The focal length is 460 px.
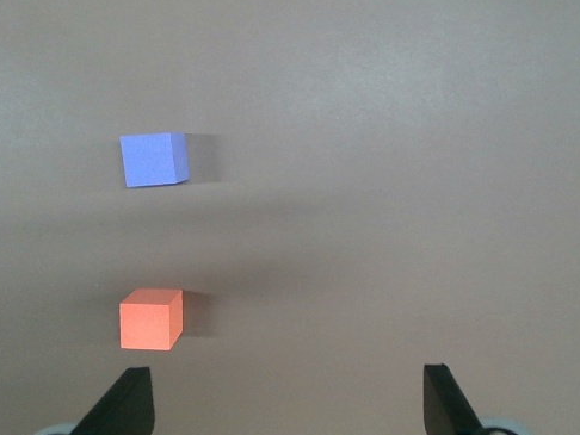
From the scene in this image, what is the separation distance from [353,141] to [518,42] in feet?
0.788

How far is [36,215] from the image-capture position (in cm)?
63.0

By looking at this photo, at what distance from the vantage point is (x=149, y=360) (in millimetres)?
659

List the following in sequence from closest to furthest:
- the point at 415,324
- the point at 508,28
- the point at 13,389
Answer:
the point at 508,28
the point at 415,324
the point at 13,389

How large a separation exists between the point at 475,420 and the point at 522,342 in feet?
1.949

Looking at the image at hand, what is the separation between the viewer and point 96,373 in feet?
2.187

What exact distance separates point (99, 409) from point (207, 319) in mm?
528

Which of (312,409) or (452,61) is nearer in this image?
(452,61)

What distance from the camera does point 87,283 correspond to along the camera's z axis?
643mm

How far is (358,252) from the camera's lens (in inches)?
24.18

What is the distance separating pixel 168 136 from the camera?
0.539 m

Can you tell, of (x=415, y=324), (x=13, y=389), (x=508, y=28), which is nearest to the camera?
(x=508, y=28)

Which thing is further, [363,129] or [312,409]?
[312,409]

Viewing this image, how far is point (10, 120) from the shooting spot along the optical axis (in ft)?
2.000

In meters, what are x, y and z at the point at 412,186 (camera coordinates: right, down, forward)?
(0.160, -0.041, 0.594)

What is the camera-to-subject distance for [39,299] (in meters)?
0.651

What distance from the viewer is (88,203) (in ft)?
2.045

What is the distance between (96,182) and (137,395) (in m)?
0.527

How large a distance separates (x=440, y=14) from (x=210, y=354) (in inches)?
21.31

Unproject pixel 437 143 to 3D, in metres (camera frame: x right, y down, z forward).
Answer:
(0.190, -0.096, 0.582)

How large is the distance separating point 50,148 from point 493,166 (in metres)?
0.575

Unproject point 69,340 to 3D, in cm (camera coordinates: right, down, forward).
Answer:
(-30.4, 17.0, 66.0)
